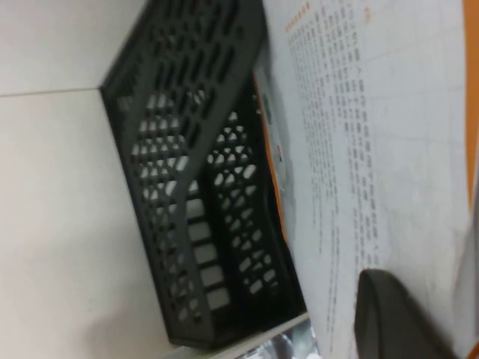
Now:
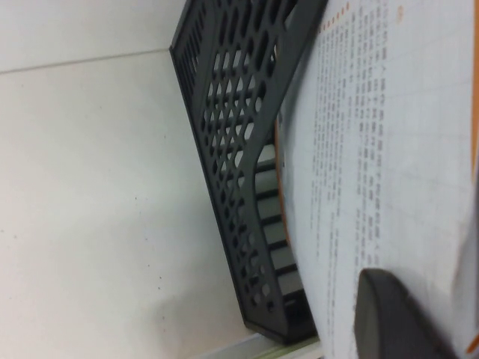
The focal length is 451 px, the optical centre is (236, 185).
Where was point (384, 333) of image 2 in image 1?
on the gripper
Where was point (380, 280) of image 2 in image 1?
on the gripper
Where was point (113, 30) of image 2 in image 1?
[48, 70]
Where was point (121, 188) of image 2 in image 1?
[50, 216]
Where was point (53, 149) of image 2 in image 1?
out of view
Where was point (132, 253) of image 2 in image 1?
[62, 278]
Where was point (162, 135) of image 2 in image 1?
[90, 166]
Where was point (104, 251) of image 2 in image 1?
[33, 277]
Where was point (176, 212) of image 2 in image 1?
[104, 238]
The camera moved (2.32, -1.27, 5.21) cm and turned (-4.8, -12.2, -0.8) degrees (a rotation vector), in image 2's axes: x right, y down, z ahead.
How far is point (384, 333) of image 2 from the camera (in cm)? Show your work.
Same point in image 1: it moves with the camera, so can't triangulate
Estimated depth ≈ 7.9 cm
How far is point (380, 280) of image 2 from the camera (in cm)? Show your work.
Same point in image 1: it moves with the camera, so can't triangulate
Estimated depth ≈ 10.2 cm
